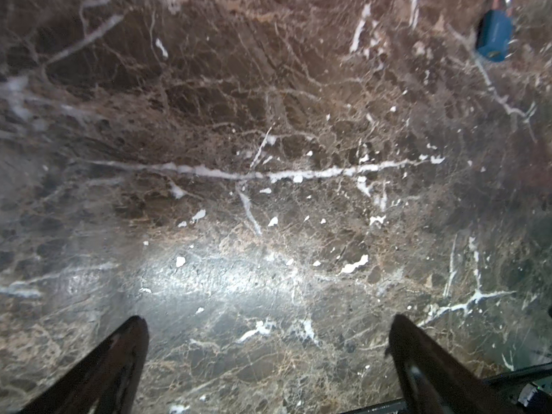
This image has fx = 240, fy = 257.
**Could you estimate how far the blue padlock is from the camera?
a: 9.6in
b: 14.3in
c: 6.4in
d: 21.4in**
a: 9.6in

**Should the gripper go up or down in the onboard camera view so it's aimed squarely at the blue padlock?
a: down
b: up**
b: up

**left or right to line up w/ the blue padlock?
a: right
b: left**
a: right

